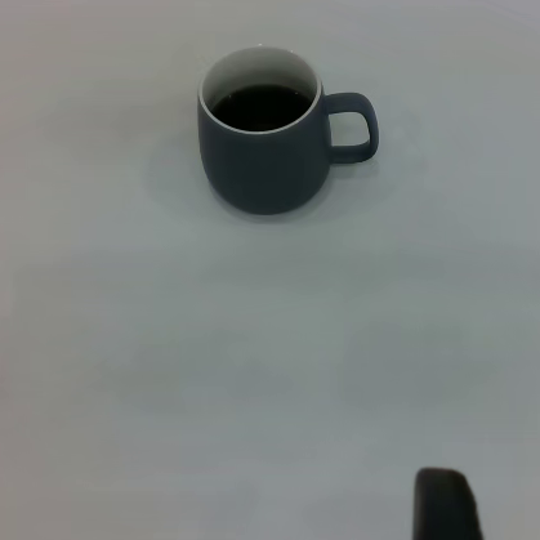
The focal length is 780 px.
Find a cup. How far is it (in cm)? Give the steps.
Pixel: (263, 154)
Edges: (229, 55), (321, 187)
Span in pixels = √((321 − 229)² + (187 − 55)²) = 161 px
True span ≈ 11.3 cm
Distance from the camera = focal length × true span ÷ span in pixels = 780 × 11.3 ÷ 161 = 54.7 cm
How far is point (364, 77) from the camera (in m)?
0.654
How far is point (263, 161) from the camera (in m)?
0.530
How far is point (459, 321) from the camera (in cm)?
53.9
